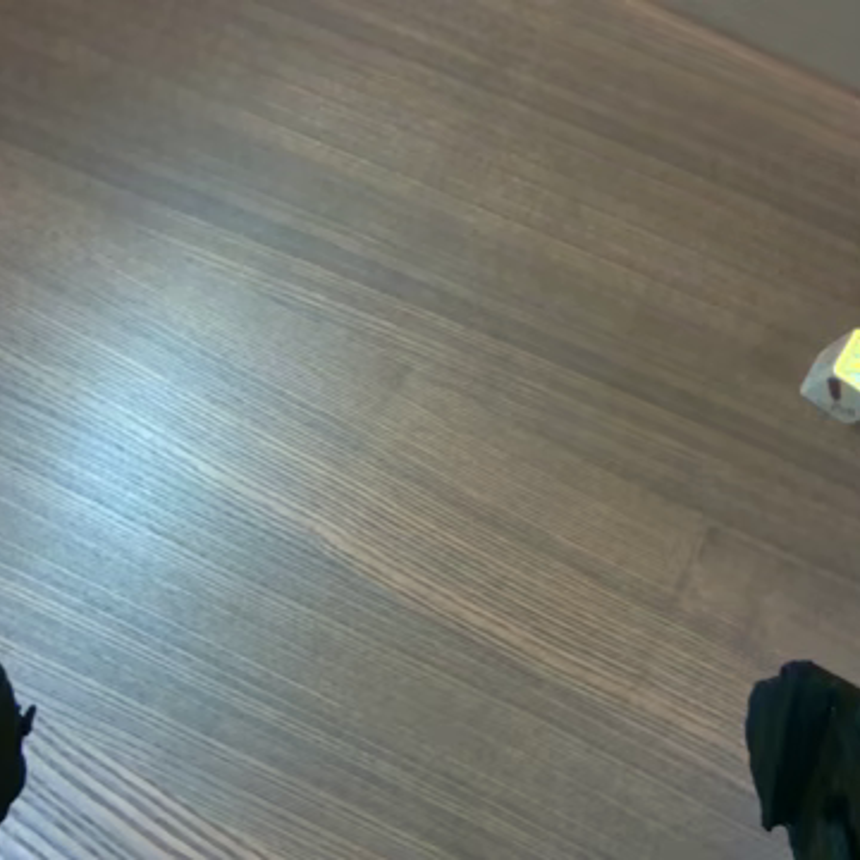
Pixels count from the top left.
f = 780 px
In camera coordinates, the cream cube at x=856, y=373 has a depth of 37.0 centimeters.
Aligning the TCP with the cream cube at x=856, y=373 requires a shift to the right.
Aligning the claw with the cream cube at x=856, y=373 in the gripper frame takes 22.0 centimeters to the right and 6.5 centimeters down.
